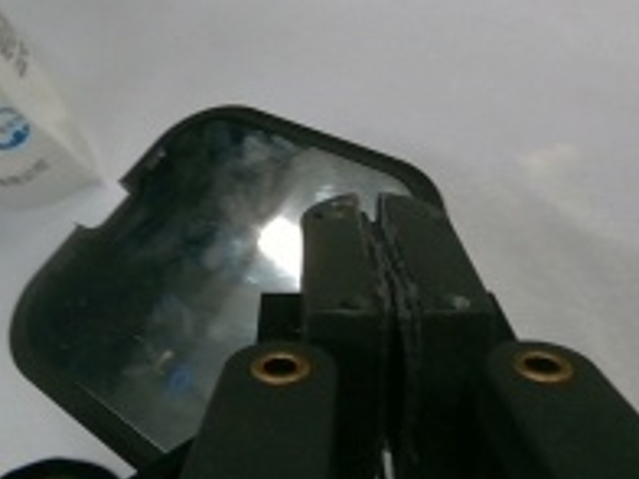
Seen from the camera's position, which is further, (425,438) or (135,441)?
(135,441)

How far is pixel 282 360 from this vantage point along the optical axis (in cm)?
7.6

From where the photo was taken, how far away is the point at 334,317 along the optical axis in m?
0.081

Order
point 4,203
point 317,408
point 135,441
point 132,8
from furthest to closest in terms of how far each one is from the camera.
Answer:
point 132,8 > point 4,203 > point 135,441 > point 317,408

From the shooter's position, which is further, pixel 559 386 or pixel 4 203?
pixel 4 203

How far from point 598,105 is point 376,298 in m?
0.184

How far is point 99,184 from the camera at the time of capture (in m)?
0.287

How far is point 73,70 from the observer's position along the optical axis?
1.110ft

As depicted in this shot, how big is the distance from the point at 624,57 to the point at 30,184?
22.7 centimetres

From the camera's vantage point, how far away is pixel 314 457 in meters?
0.062

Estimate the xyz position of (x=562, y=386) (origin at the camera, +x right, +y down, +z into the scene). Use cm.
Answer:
(2.4, 1.5, 7.1)

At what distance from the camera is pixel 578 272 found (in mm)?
206

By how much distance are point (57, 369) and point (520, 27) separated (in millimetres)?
212

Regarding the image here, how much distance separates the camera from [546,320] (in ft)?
0.657

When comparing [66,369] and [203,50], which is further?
[203,50]

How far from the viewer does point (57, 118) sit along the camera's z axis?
27.1 centimetres

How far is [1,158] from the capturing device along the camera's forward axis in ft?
0.869

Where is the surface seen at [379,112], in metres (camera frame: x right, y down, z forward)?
(0.023, -0.048, 0.265)

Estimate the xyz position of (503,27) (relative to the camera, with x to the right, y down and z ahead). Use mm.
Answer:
(71, -82, 271)

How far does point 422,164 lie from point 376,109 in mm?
35

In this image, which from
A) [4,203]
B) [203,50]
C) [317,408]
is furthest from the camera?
[203,50]

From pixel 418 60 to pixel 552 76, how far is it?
0.052m

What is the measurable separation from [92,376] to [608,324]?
136mm
